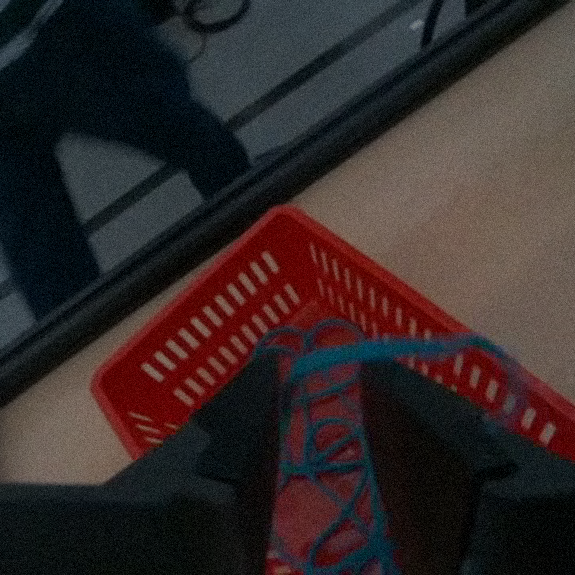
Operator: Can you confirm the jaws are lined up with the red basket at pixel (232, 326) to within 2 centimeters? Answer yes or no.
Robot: no
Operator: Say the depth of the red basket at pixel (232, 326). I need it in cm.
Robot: 23.6
